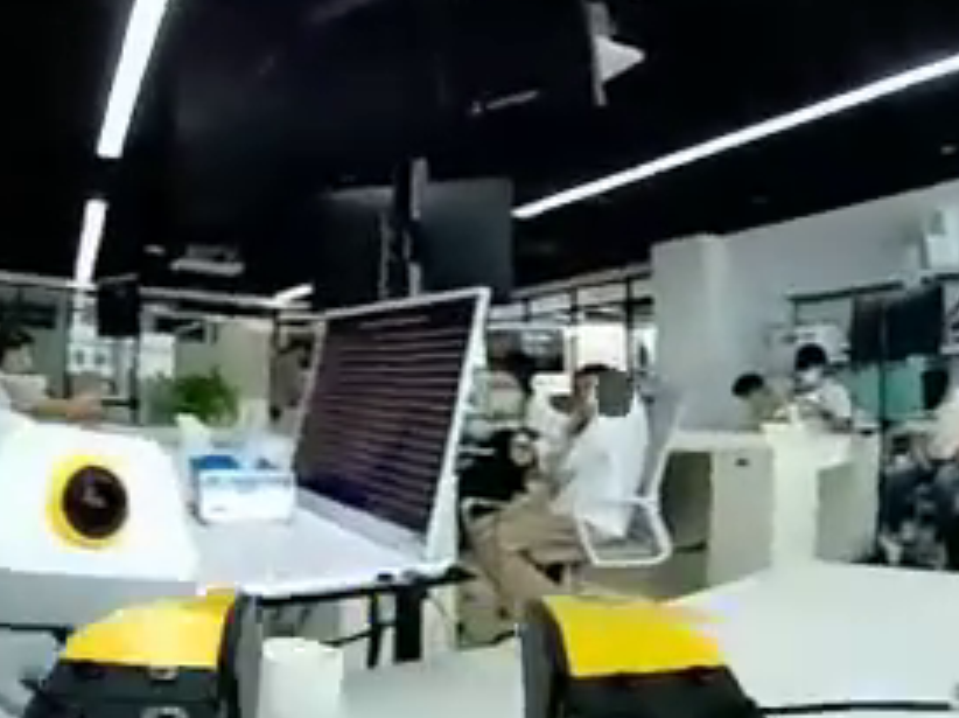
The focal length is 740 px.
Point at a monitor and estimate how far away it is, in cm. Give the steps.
Position in the image: (383, 415)
Opposite edges: (360, 513), (408, 297)
Size in pixels = √((408 − 360)² + (513 − 297)²) = 221 px
Physical size ≈ 22.7 cm
Depth = focal length × physical size / size in pixels = 740 × 22.7 / 221 = 76.0 cm
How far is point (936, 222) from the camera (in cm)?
421.2
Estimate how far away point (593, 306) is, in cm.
582.6
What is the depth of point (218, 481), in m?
0.742
